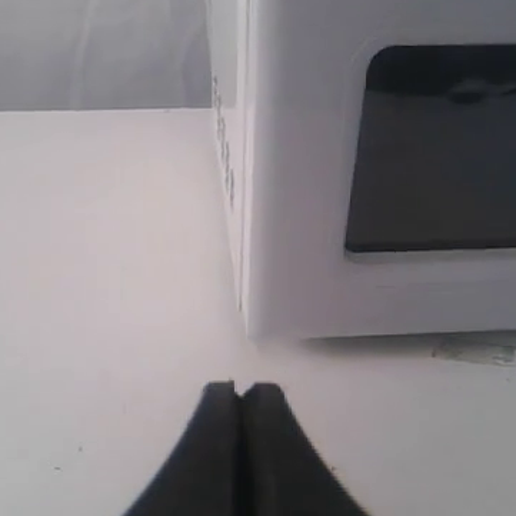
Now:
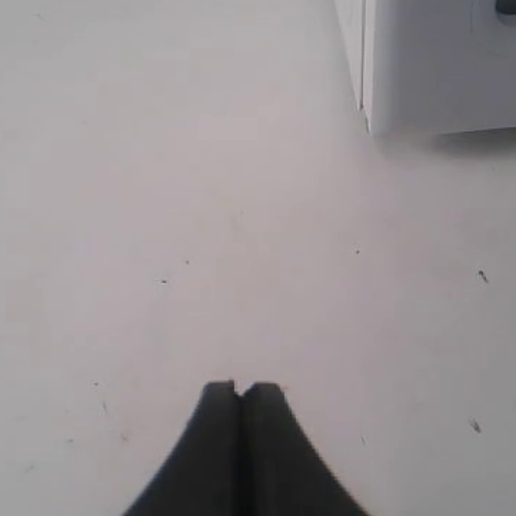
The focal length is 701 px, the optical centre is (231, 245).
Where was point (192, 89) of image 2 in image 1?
[94, 270]
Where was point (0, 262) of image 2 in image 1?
out of view
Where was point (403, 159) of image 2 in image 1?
[274, 353]
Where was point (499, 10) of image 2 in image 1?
[347, 248]
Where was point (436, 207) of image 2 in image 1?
[299, 402]
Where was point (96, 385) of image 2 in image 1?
out of view
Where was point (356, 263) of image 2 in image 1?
hidden
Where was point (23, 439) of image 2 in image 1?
out of view
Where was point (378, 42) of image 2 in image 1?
[253, 264]
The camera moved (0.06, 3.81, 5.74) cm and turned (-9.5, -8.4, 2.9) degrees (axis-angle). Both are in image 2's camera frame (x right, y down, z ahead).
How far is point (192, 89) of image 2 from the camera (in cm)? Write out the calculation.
In image 1: (94, 270)
Lens distortion: small
With the camera's turn undone = (94, 270) rotated by (9.5, 8.4, -2.9) degrees = (197, 158)
Shift in y = 158 - 89 = 69 px
Pixels from centre = 158 - 245 = -87 px
Depth = (focal length * move down - pixels from centre * move ahead) / shift = (701 * 3.81 - (-87) * 5.74) / 69 = (2670.81 - (-499.38)) / 69 = 3170.19 / 69 = 45.9 cm
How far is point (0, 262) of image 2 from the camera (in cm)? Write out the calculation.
In image 1: out of view, so can't triangulate
Estimated depth ≈ 35.4 cm
